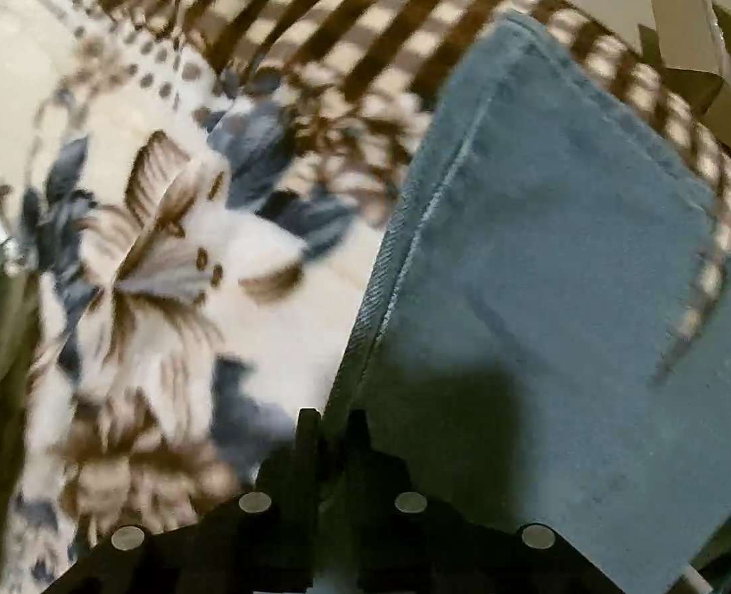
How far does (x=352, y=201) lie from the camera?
174 mm

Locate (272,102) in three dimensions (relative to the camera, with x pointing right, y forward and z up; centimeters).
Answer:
(-4.4, 18.3, 9.6)

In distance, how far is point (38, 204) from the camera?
0.663ft

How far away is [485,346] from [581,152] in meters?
0.088

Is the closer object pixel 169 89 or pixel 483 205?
pixel 483 205

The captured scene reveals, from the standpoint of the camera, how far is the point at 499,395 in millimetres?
142

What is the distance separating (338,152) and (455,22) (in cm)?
9.4

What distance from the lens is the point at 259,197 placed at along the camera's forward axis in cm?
18.2

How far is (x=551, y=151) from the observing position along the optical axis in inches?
5.61

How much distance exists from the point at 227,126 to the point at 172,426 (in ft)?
0.496

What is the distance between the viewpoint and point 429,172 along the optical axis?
13.8 cm

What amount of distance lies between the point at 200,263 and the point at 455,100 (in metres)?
0.133

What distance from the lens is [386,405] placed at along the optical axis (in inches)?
5.49

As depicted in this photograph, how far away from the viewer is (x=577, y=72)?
14.4cm

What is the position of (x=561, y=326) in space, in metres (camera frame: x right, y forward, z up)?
(0.074, 0.144, -0.010)

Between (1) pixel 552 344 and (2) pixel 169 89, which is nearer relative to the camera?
(1) pixel 552 344

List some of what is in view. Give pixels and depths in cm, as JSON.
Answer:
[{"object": "jeans", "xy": [569, 296], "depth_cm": 14.4}, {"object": "flowered blanket", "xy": [148, 276], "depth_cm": 18.7}]
